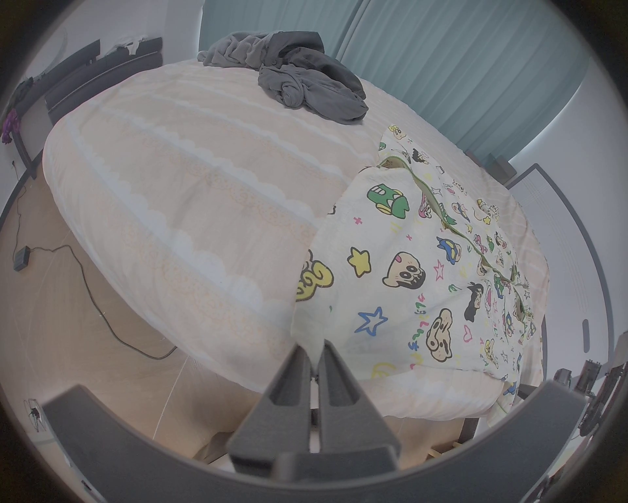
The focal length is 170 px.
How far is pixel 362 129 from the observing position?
0.27 metres

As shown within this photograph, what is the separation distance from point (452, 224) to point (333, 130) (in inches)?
8.97

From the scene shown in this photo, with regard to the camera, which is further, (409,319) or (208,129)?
(208,129)

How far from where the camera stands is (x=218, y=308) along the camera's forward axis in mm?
96

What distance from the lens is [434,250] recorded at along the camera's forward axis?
162 mm

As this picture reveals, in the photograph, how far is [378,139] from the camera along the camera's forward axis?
0.28 metres

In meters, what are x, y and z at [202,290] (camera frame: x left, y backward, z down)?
(0.071, -0.095, 0.025)

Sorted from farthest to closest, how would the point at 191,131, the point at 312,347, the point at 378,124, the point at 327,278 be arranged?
the point at 378,124 > the point at 191,131 > the point at 327,278 > the point at 312,347

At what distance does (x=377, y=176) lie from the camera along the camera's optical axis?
16.2 cm

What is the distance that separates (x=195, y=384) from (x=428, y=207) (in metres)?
0.65

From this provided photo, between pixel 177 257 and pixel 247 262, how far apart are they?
4.9cm

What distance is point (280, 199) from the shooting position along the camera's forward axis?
0.451ft

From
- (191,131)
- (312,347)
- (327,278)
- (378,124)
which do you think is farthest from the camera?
(378,124)

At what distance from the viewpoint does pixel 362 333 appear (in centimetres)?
10.3

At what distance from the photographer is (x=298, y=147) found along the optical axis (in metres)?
0.18

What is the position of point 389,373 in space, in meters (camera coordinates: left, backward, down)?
(-0.054, -0.098, 0.086)

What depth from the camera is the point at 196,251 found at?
0.10 meters

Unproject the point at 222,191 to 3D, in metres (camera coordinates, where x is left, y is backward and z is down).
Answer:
(0.074, -0.123, -0.049)

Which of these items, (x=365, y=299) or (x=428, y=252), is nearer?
(x=365, y=299)

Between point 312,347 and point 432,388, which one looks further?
point 432,388

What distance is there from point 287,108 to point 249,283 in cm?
28.7

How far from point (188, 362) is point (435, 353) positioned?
55.8 cm

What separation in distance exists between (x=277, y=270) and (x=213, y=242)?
0.05 metres
